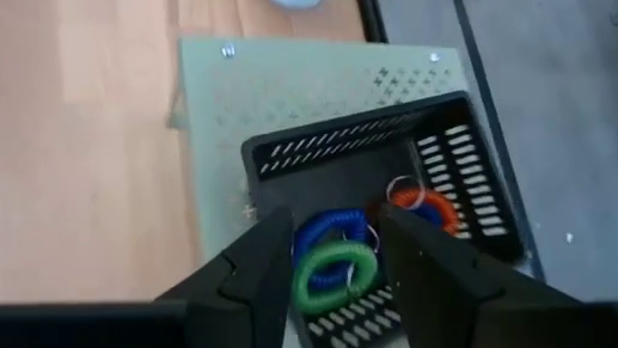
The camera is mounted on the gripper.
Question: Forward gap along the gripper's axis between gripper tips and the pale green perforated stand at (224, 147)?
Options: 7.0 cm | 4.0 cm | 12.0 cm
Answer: 12.0 cm

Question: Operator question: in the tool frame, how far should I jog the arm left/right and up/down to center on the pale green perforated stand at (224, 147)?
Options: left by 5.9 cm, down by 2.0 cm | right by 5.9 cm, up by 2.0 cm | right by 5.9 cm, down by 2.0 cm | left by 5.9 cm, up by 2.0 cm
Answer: left by 5.9 cm, down by 2.0 cm

